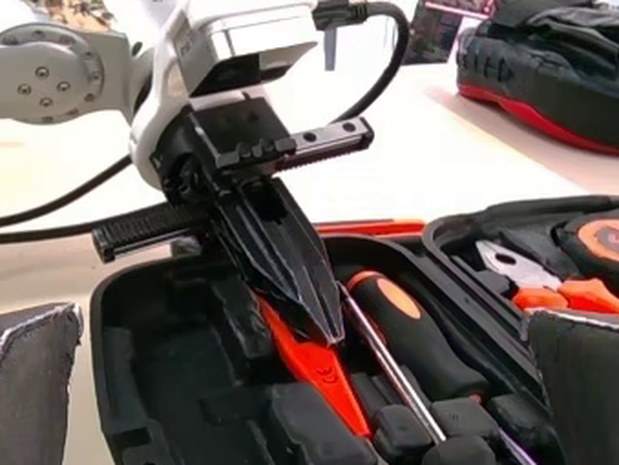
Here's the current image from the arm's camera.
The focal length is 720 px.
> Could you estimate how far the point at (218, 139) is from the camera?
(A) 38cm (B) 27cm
(B) 27cm
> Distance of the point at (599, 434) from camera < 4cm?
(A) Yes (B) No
(B) No
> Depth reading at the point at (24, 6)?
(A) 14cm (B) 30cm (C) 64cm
(B) 30cm
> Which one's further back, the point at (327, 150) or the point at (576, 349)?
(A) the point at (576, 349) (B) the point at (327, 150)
(B) the point at (327, 150)
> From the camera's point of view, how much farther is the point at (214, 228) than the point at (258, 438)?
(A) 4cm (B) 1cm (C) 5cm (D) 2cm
(C) 5cm
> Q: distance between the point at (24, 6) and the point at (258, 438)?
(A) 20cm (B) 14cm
(A) 20cm
